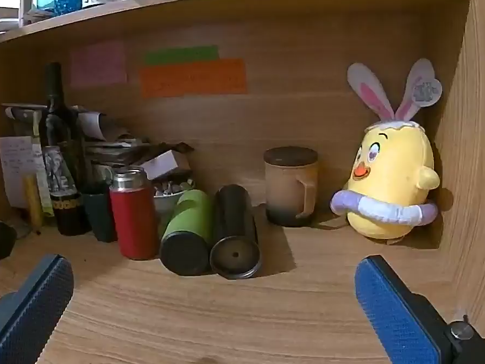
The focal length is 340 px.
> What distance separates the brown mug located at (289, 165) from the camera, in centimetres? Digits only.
50.3
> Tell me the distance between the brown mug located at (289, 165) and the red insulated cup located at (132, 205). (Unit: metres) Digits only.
0.239
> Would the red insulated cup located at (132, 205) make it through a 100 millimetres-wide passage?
yes
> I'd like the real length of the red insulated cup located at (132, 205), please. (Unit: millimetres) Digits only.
131
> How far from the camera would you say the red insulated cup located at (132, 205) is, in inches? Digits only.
17.4
